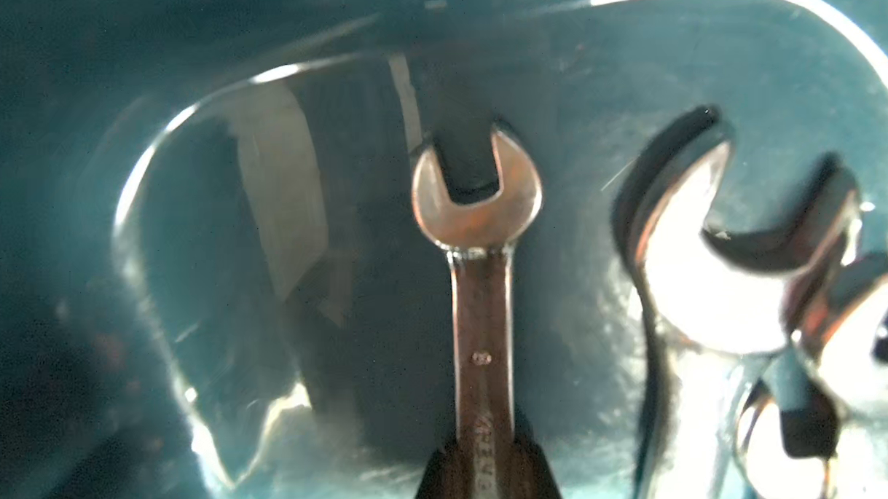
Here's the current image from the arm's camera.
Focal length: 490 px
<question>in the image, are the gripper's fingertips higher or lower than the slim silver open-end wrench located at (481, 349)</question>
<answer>Lower</answer>
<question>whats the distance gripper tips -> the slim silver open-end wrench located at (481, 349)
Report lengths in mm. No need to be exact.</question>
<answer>Approximately 28mm</answer>
